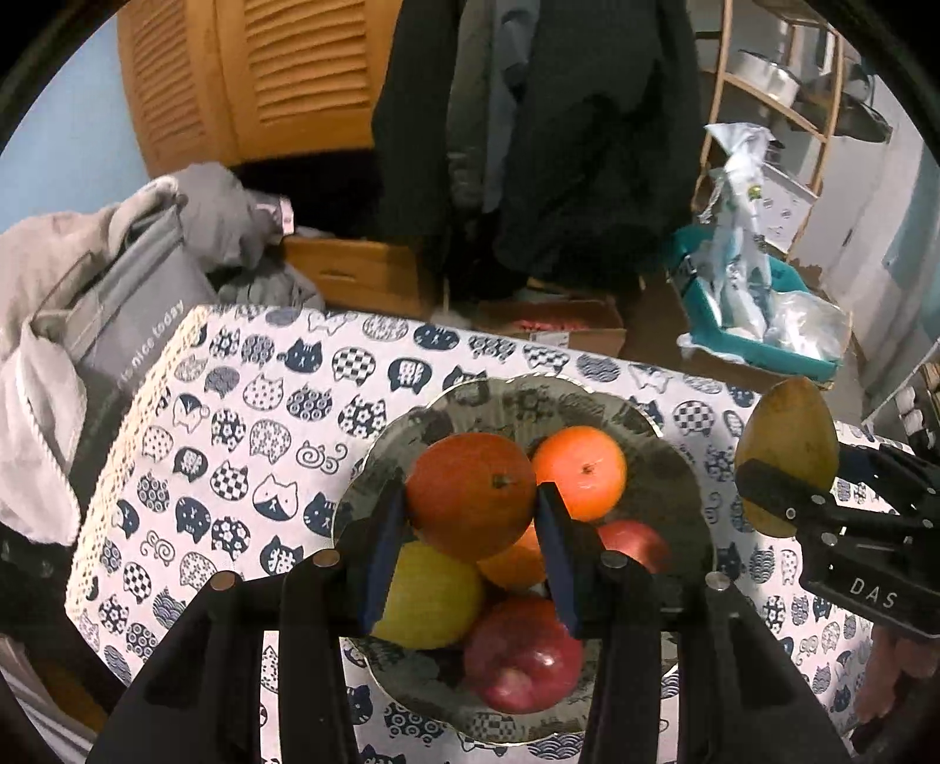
Imagine walking toward the camera from a point far beyond both objects along its line of sight. Which would you reach first, the dark orange @ (x=470, y=494) or the red apple?
=> the red apple
To touch the dark orange @ (x=470, y=494), would the camera have to travel farther than the red apple is from it?
=> no
Reading the picture as a north-up map, is the dark orange @ (x=470, y=494) further north than the red apple?
=> yes
